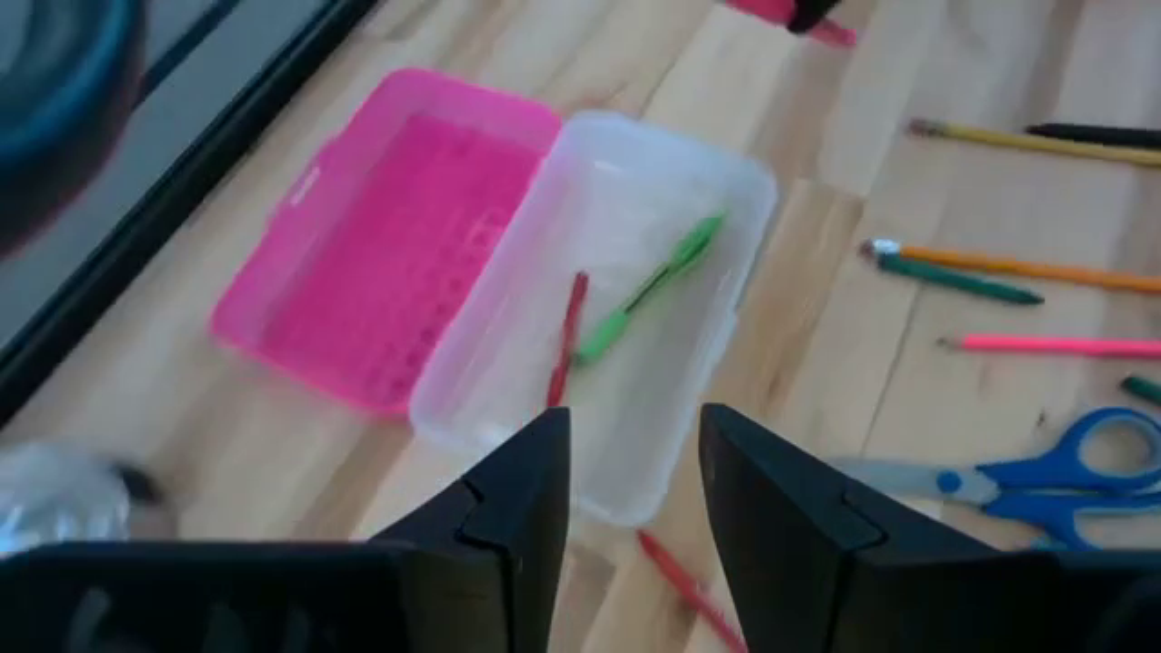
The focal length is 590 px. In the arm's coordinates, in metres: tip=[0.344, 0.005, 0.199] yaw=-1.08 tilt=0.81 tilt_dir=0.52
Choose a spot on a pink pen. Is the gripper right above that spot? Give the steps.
Pink pen: at (973, 343)
Going straight down, the gripper lands at: (619, 554)
Offset right in the image ~ 0.196 m
Offset up in the image ~ 0.106 m
Image right, in the arm's axes = (cos(yaw), sin(yaw)) = (cos(-1.08), sin(-1.08)) = (0.471, -0.882)
Image up, in the arm's axes = (-sin(yaw), cos(yaw)) = (0.882, 0.471)
Move = offset right * image right + offset up * image up = 0.196 * (0.471, -0.882) + 0.106 * (0.882, 0.471) = (0.186, -0.123) m
Goal = tip + move = (0.344, 0.005) + (0.186, -0.123) = (0.530, -0.118) m
Length of the move = sqrt(0.186**2 + (-0.123)**2) = 0.223 m
Lined up (within 0.02 m)? 0.223 >= 0.02, so no
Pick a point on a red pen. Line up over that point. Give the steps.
Red pen: at (663, 559)
Going straight down, the gripper lands at: (619, 554)
Offset right in the image ~ 0.021 m
Offset up in the image ~ -0.002 m
Image right, in the arm's axes = (cos(yaw), sin(yaw)) = (cos(-1.08), sin(-1.08)) = (0.471, -0.882)
Image up, in the arm's axes = (-sin(yaw), cos(yaw)) = (0.882, 0.471)
Move = offset right * image right + offset up * image up = 0.021 * (0.471, -0.882) + (-0.002) * (0.882, 0.471) = (0.008, -0.019) m
Goal = tip + move = (0.344, 0.005) + (0.008, -0.019) = (0.352, -0.014) m
Length of the move = sqrt(0.008**2 + (-0.019)**2) = 0.021 m
Lined up before moving (within 0.02 m)? 0.021 >= 0.02, so no
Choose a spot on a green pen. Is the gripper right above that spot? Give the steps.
Green pen: at (692, 247)
Going straight down, the gripper lands at: (619, 554)
Offset right in the image ~ 0.047 m
Offset up in the image ~ 0.169 m
Image right, in the arm's axes = (cos(yaw), sin(yaw)) = (cos(-1.08), sin(-1.08)) = (0.471, -0.882)
Image up, in the arm's axes = (-sin(yaw), cos(yaw)) = (0.882, 0.471)
Move = offset right * image right + offset up * image up = 0.047 * (0.471, -0.882) + 0.169 * (0.882, 0.471) = (0.171, 0.038) m
Goal = tip + move = (0.344, 0.005) + (0.171, 0.038) = (0.515, 0.043) m
Length of the move = sqrt(0.171**2 + 0.038**2) = 0.175 m
Lined up (within 0.02 m)? 0.175 >= 0.02, so no
